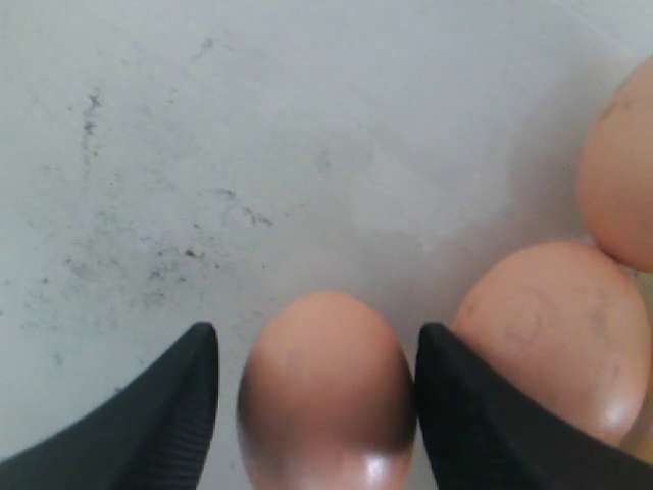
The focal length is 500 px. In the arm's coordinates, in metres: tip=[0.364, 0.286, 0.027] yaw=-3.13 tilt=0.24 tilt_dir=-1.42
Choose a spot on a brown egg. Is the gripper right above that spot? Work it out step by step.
Brown egg: at (328, 419)
Going straight down, the gripper lands at: (322, 357)
Offset right in the picture ≈ 0.002 m
Offset up in the picture ≈ -0.004 m
Picture right, in the arm's axes = (cos(yaw), sin(yaw)) = (cos(-3.13), sin(-3.13)) = (-1.000, -0.012)
Picture up, in the arm's axes = (-sin(yaw), cos(yaw)) = (0.012, -1.000)
Move = offset right × picture right + offset up × picture up = 0.002 × (-1.000, -0.012) + (-0.004) × (0.012, -1.000) = (-0.002, 0.004) m
Goal = tip + move = (0.364, 0.286) + (-0.002, 0.004) = (0.362, 0.290) m
Length of the move = √((-0.002)² + 0.004²) = 0.004 m
Lined up (within 0.02 m)? 0.004 < 0.02, so yes
